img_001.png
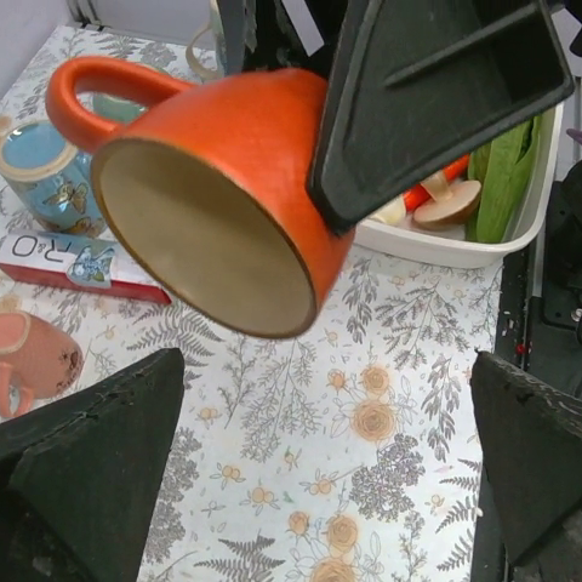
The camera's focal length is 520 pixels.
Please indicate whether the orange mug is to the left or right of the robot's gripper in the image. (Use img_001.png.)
left
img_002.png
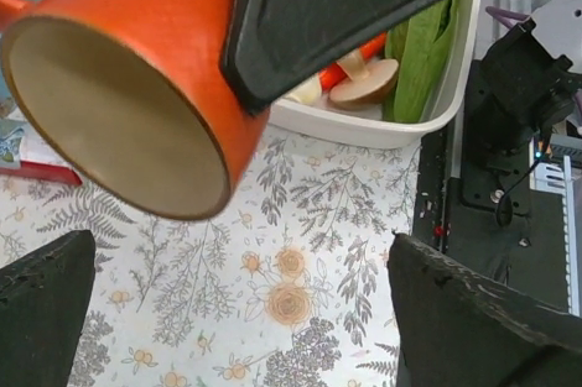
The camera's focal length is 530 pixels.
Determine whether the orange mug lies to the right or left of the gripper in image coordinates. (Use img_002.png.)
left
